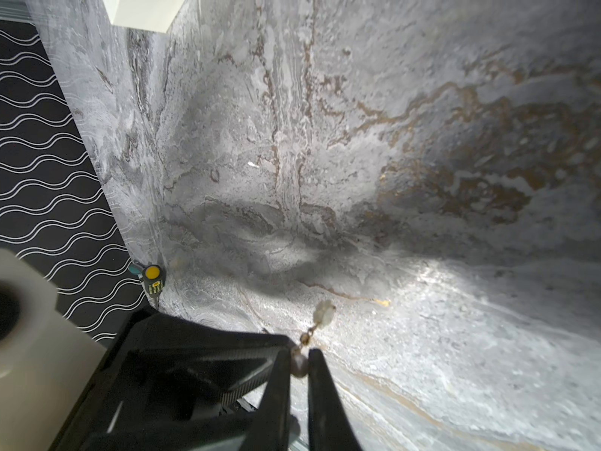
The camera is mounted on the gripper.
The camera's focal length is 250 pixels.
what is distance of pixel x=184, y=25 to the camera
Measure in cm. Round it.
Pixel x=184, y=25 sits about 17 cm away.
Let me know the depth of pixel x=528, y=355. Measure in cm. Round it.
9 cm.
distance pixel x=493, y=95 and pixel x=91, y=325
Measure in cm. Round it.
It's about 75 cm.
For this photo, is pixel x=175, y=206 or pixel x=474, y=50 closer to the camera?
Pixel x=474, y=50 is closer to the camera.
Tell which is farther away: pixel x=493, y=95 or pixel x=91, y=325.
Pixel x=91, y=325 sits farther back.
